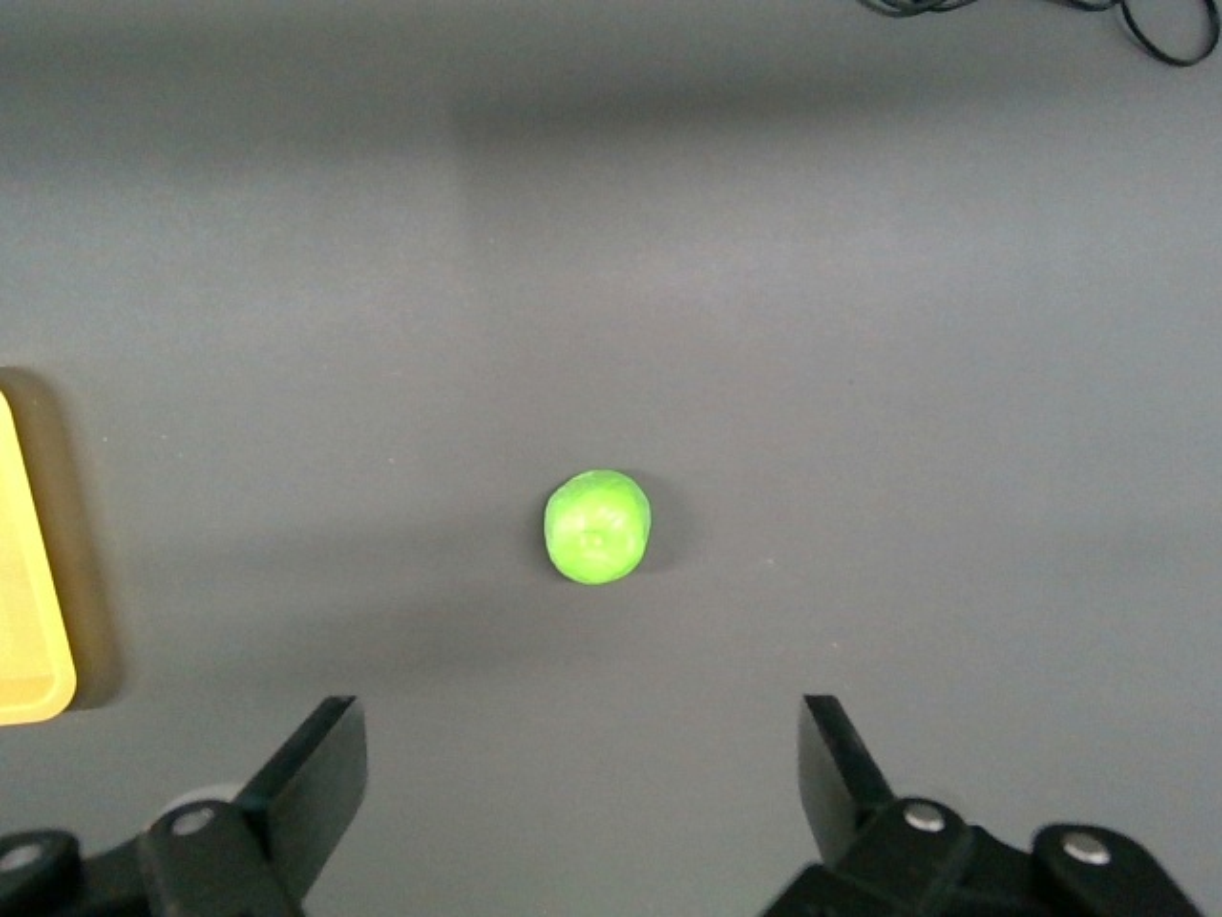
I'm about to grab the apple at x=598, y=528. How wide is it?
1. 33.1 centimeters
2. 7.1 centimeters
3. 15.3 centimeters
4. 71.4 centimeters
2

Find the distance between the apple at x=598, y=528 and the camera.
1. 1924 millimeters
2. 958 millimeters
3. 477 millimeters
3

